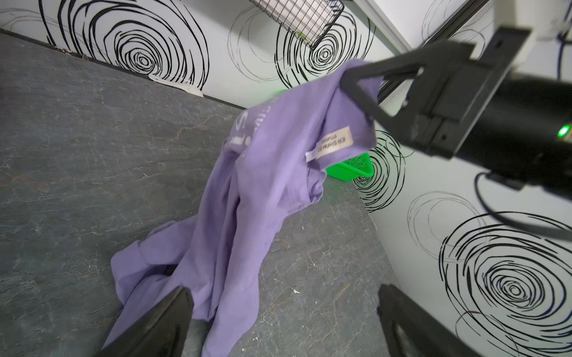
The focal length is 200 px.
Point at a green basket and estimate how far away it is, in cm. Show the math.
Location: (348, 174)
Opposite edges: (334, 177), (371, 163)
Span in the image = sqrt((371 - 334)^2 + (177 - 163)^2) = 40 px
True span: about 14.9 cm
Distance = focal length * true span / span in the image = 200 * 14.9 / 40 = 74.5 cm
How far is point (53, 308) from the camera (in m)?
0.243
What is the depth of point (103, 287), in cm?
27.5
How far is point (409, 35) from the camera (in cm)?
64.1
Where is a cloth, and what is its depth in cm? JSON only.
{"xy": [263, 184], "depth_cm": 19.6}
